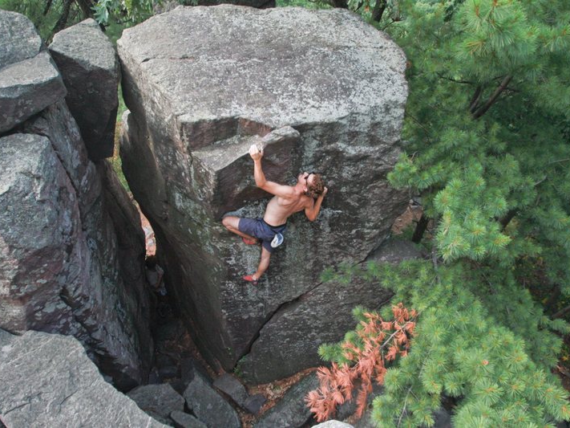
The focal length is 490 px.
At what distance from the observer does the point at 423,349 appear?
463 centimetres

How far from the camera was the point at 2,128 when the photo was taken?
16.5 feet

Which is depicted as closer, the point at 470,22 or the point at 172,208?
the point at 470,22

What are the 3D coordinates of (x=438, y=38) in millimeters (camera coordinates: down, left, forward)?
(-2098, -1838, 5899)

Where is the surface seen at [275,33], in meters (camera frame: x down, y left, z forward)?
(-2.33, 0.12, 6.35)

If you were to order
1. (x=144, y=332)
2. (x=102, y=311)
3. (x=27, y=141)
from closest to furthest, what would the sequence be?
(x=27, y=141) → (x=102, y=311) → (x=144, y=332)

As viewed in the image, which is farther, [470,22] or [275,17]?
[275,17]

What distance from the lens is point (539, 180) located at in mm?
5413

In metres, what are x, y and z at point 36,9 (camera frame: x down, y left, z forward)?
(-3.52, 4.28, 8.44)

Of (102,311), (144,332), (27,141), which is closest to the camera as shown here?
(27,141)

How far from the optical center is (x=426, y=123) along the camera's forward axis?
6141mm

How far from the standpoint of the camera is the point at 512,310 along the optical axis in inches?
218

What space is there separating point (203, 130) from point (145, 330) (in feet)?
14.0

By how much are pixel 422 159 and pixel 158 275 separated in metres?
6.36

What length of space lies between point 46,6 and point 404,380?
8.73 metres

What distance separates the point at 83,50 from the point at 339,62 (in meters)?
3.14

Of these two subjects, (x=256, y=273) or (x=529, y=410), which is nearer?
(x=529, y=410)

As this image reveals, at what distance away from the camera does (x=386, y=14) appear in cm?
867

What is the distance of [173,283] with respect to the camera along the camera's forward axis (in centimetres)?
880

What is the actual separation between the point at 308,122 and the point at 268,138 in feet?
1.73

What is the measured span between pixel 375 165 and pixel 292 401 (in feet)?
12.4

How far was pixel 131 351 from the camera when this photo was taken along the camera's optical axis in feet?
23.4

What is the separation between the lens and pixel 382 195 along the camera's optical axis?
20.5ft
